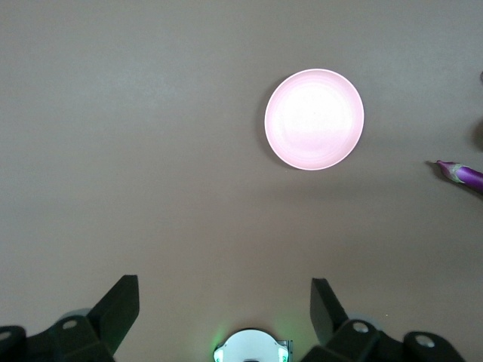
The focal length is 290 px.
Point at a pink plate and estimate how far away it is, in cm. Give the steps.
Position in the image: (314, 115)
Edges: (314, 69), (314, 169)
Size in the image = 169 - 69 = 100 px
True size ≈ 19.8 cm
Distance from the camera = focal length × true size / size in the image = 290 × 19.8 / 100 = 57.4 cm
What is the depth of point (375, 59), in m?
0.578
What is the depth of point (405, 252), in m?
0.684
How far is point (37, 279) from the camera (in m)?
0.702
